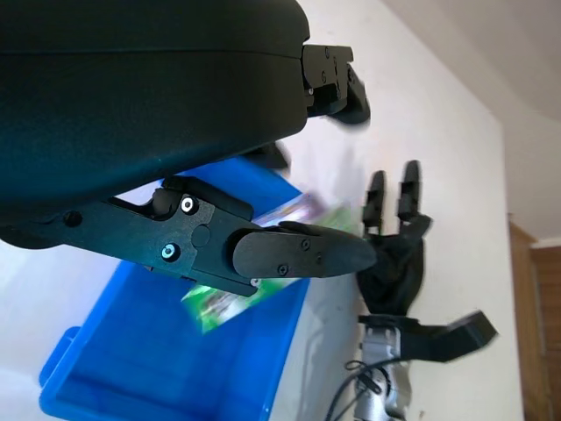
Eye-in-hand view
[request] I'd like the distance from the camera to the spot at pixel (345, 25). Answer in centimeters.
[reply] 51.5
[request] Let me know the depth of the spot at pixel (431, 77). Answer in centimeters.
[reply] 61.7
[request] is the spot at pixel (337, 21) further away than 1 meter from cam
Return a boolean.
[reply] False
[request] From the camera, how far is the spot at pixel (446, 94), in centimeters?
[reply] 63.5
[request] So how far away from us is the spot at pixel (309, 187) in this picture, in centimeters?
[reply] 44.2
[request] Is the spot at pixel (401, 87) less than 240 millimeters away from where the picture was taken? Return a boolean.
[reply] False
